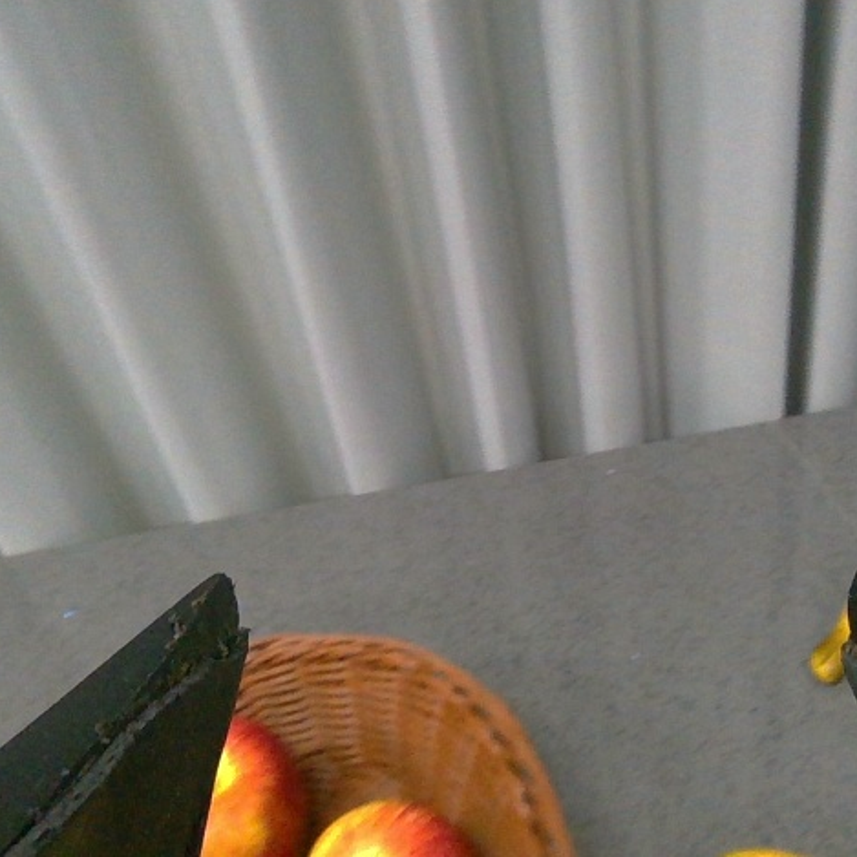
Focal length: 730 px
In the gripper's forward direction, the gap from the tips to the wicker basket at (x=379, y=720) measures 14.9 centimeters.
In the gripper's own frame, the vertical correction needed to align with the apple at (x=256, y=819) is 19.9 centimeters down.
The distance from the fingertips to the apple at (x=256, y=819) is 23.4 centimeters.
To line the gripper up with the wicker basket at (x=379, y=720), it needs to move 4.9 centimeters left.
